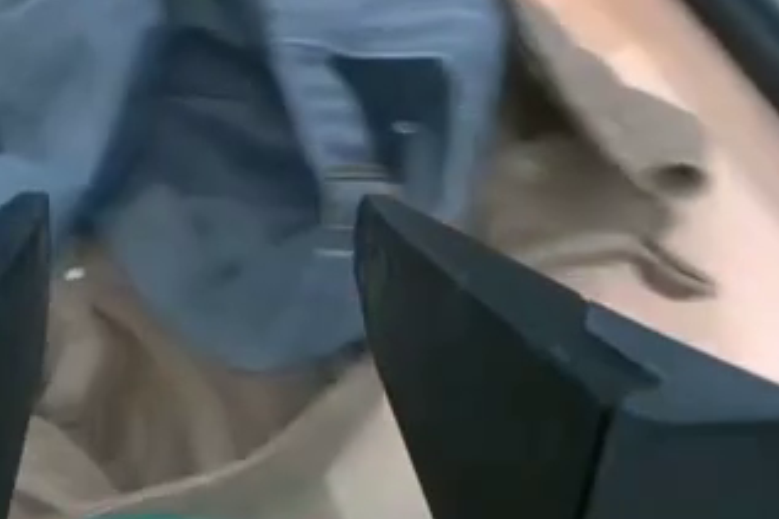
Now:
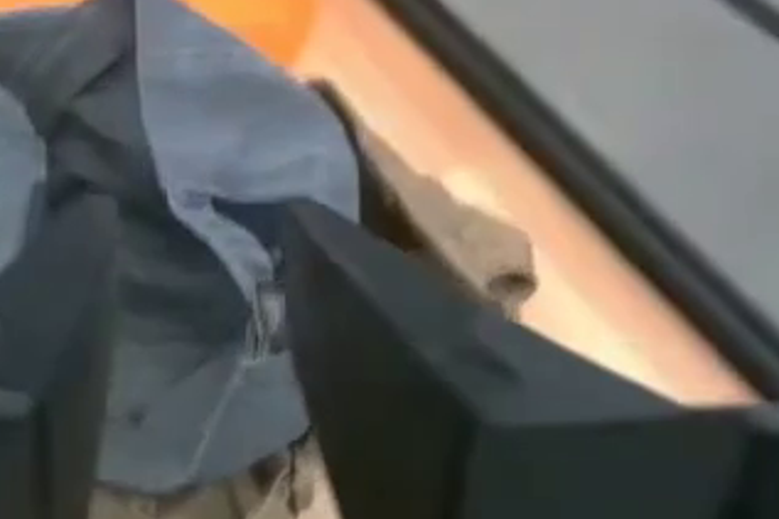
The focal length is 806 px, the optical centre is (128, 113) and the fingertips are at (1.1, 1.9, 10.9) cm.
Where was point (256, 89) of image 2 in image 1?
out of view
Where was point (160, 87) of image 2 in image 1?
out of view
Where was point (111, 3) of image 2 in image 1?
out of view
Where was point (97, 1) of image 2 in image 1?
out of view
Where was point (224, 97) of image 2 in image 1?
out of view
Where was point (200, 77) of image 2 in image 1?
out of view
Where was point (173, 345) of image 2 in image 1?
[275, 207]
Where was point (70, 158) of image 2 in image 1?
[188, 3]
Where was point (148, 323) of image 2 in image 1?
[255, 181]
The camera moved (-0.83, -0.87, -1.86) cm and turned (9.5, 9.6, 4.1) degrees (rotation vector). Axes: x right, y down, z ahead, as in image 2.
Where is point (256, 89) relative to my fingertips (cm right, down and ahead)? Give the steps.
Same point in image 1: out of view, so can't triangulate
Depth ≈ 33.1 cm
Right of the camera = (x - centre x) · depth / focal length = (256 - 128) · 33.1 / 806 = 5.3 cm
Down from the camera = (y - centre y) · depth / focal length = (89 - 113) · 33.1 / 806 = -1.0 cm
Offset = (right, down, depth) - fingertips = (5.3, -1.0, 33.1) - (1.1, 1.9, 10.9) = (4.2, -2.9, 22.2) cm
Is that point where the fingertips would close? no
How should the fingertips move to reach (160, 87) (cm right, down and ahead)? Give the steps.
Same point in image 1: out of view, so can't triangulate
Depth ≈ 33.2 cm
Right of the camera = (x - centre x) · depth / focal length = (160 - 128) · 33.2 / 806 = 1.3 cm
Down from the camera = (y - centre y) · depth / focal length = (87 - 113) · 33.2 / 806 = -1.1 cm
Offset = (right, down, depth) - fingertips = (1.3, -1.1, 33.2) - (1.1, 1.9, 10.9) = (0.2, -3.0, 22.3) cm
Is that point where the fingertips would close? no
